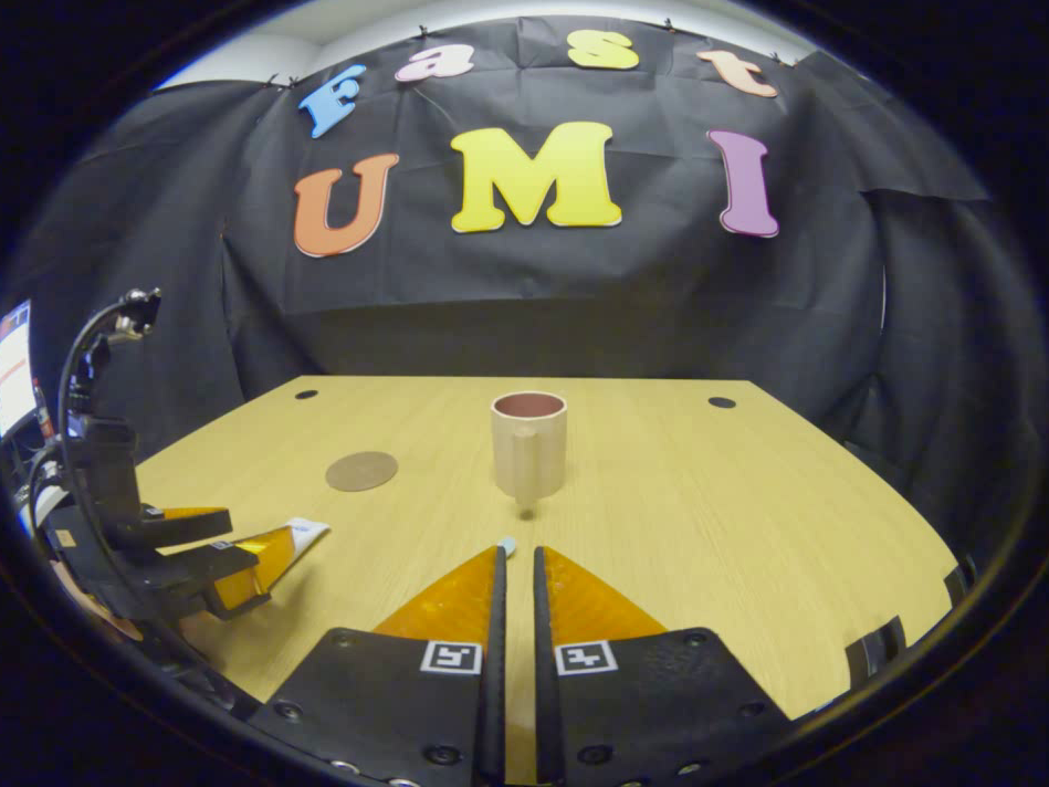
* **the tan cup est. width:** 64 millimetres
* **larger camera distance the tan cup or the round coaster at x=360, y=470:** the round coaster
